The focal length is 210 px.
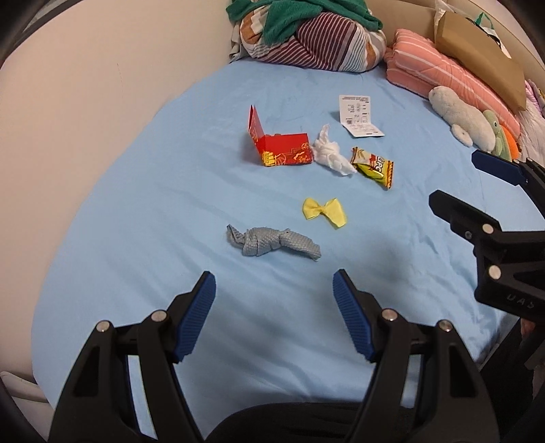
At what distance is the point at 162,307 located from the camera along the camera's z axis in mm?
257

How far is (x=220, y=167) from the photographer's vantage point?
0.372 m

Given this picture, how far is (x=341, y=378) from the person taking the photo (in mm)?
203

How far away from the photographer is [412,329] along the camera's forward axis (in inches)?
2.57

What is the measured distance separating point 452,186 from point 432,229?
0.489 ft

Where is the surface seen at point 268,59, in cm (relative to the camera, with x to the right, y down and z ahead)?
(-2.0, -60.0, 60.6)

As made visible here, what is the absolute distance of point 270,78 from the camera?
1.807 feet

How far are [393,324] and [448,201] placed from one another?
83mm

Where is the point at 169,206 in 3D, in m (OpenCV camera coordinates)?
(-0.186, -0.027, 0.339)

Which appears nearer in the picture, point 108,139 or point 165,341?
point 165,341

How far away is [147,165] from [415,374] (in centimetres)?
63.9

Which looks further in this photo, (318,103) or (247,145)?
(318,103)

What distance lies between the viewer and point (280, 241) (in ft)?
0.882

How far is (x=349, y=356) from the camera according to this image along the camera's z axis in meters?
0.217

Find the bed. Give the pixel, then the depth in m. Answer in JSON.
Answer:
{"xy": [136, 222], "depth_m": 0.329}

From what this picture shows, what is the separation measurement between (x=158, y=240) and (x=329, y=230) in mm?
274

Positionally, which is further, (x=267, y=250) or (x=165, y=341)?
(x=267, y=250)

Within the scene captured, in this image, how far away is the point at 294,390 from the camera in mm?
200
